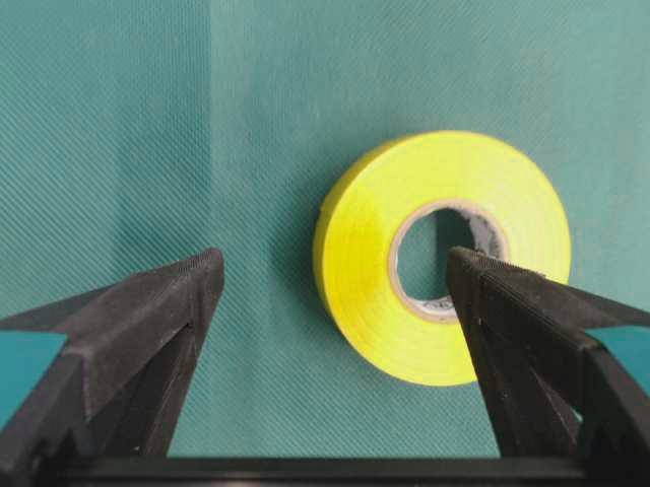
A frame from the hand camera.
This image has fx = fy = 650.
### Give the range difference of the spot at pixel (x=340, y=403) relative to the spot at pixel (x=50, y=315).
Roughly 9.4 cm

### Give me the depth of the spot at pixel (x=560, y=368).
Roughly 10.1 cm

### Depth estimate for the spot at pixel (x=399, y=171), please.
Roughly 18.3 cm

### Okay, how far behind the spot at pixel (x=588, y=386) does the spot at pixel (x=216, y=144) sit?
Roughly 9.9 cm

### How far away from the viewer does the spot at pixel (x=35, y=370) sit?
Roughly 9.2 cm

